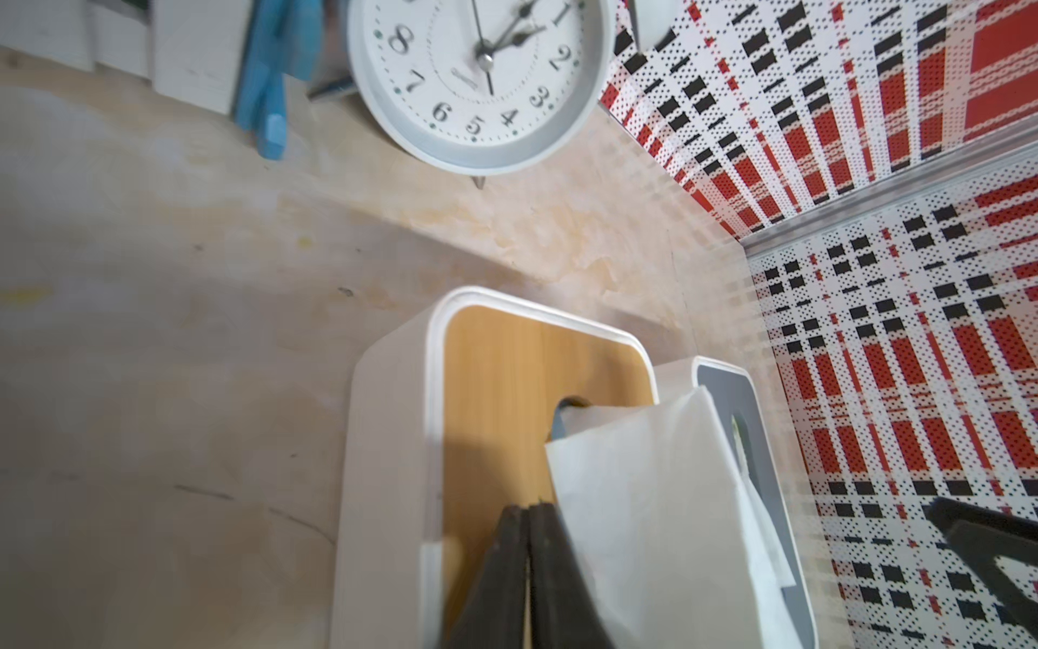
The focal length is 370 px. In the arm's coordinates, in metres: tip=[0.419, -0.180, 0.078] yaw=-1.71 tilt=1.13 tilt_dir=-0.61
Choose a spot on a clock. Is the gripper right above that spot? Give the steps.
Clock: pixel (481, 77)
Where the gripper would land: (403, 525)
Gap right in the image: about -0.021 m (as if seen from straight overhead; perspective puts the point's pixel right of the landing spot)
Gap up in the image: about 0.161 m
Image right, in the arm's axes = (cos(yaw), sin(yaw)) = (cos(-1.71), sin(-1.71)) = (-0.139, -0.990)
Image up, in the arm's axes = (-sin(yaw), cos(yaw)) = (0.990, -0.139)
Move = gap right * image right + gap up * image up = -0.021 * (-0.139, -0.990) + 0.161 * (0.990, -0.139) = (0.162, -0.002) m
Goal = tip + move = (0.419, -0.180) + (0.162, -0.002) = (0.581, -0.182) m
Length of the move = sqrt(0.162^2 + (-0.002)^2) = 0.162 m
Lined up (within 0.02 m)? 0.162 >= 0.02, so no
